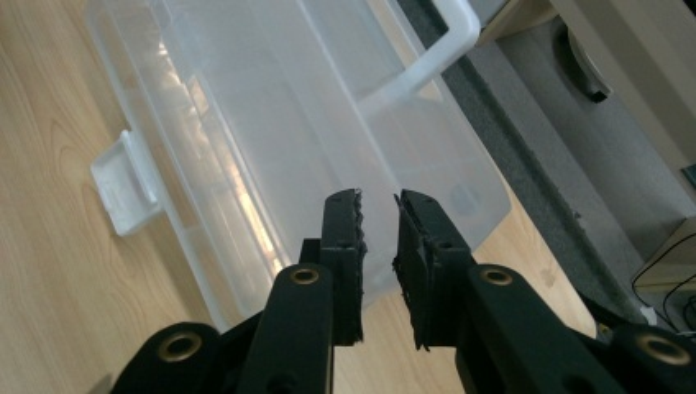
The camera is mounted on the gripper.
Operator: So how far away from us is the point at (549, 66) in this picture?
(a) 70cm (b) 159cm (c) 105cm (d) 47cm
Robot: b
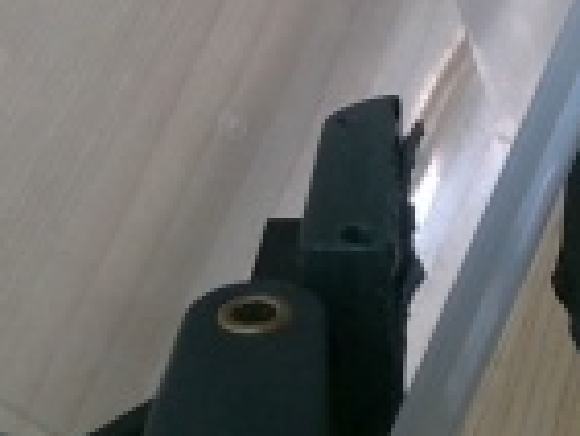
Operator: So how far away from us is the point at (450, 39) in this picture?
(a) 18cm (b) 11cm (c) 29cm (d) 7cm
Robot: a
